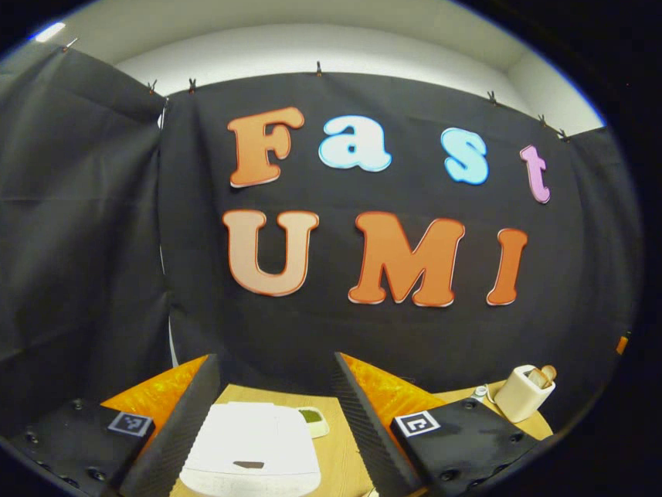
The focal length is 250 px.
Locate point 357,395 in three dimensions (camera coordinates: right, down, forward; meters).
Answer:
(0.018, 0.080, 0.101)

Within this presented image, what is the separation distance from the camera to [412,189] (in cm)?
75.4

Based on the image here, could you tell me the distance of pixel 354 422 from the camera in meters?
0.093

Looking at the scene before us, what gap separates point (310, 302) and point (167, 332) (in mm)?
627

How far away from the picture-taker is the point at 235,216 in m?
0.796

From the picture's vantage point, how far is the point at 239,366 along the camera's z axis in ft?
2.813

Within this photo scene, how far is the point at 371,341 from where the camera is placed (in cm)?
79.2

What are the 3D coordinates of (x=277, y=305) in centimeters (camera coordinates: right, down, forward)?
(-17.9, 22.5, 81.5)

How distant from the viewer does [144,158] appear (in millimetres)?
673

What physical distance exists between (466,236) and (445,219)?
0.329ft

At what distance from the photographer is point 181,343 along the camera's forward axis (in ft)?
2.768

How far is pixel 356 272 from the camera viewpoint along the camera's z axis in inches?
30.55

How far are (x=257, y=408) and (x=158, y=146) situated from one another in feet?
3.598

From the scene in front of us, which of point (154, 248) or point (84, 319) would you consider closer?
point (84, 319)

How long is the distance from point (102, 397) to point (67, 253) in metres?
0.560

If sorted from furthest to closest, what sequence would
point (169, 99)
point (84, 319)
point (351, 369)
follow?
point (169, 99) → point (84, 319) → point (351, 369)

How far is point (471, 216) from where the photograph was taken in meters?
0.745

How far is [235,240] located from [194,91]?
0.814 meters

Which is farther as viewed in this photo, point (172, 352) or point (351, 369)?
point (172, 352)

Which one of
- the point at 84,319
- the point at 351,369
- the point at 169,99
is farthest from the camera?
the point at 169,99

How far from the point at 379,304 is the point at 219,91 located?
1.124m

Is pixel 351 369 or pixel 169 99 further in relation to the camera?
pixel 169 99

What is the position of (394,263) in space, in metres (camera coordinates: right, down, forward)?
(0.203, 0.050, 0.765)
